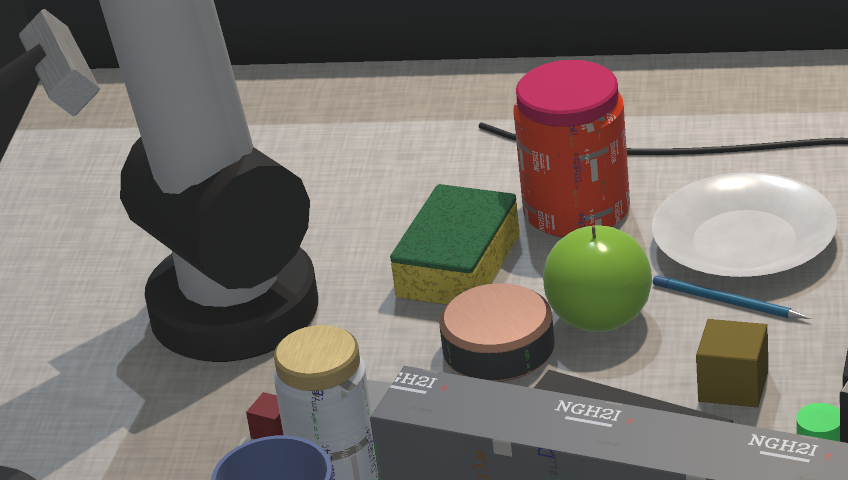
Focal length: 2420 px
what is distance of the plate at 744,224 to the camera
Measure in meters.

around 1.93 m

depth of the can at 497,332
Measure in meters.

around 1.79 m

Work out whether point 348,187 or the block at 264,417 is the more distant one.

point 348,187

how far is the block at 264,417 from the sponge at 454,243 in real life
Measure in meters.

around 0.23 m

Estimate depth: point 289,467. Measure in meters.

around 1.61 m

